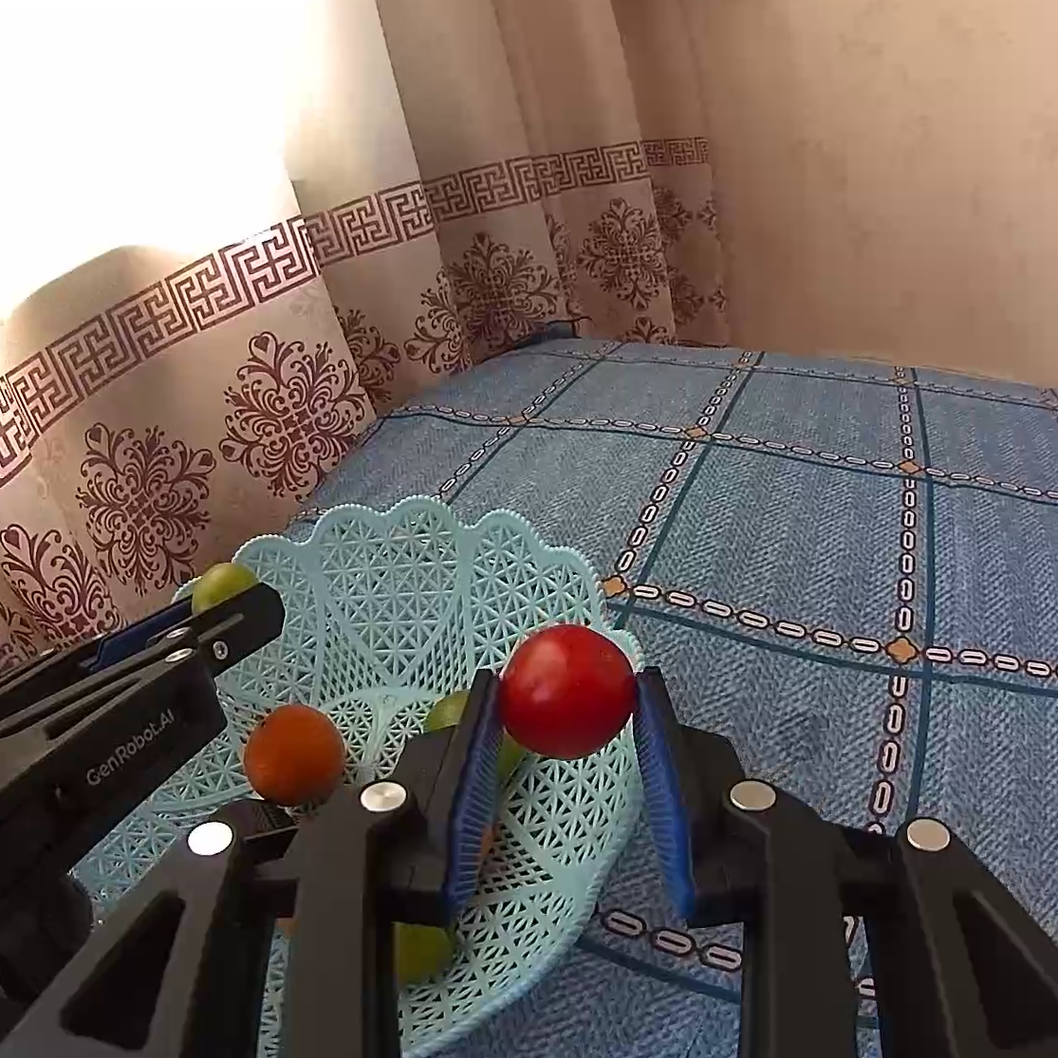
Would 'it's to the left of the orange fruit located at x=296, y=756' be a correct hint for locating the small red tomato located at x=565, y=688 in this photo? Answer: No.
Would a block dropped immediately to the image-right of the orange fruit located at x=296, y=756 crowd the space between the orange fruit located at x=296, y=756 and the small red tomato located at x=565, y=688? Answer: Yes.
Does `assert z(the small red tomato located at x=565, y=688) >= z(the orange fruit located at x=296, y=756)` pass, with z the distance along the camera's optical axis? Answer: No.
